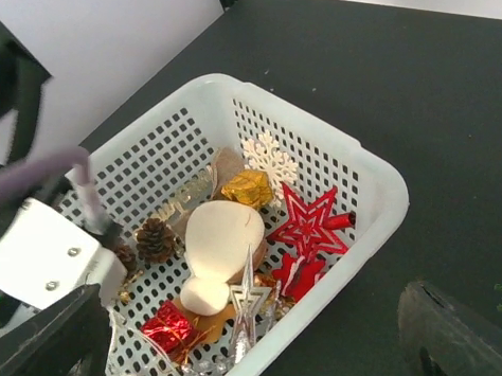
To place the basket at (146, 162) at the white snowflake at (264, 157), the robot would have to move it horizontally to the right in the image.
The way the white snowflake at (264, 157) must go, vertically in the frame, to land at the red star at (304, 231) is down.
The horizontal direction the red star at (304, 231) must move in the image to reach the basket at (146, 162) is left.
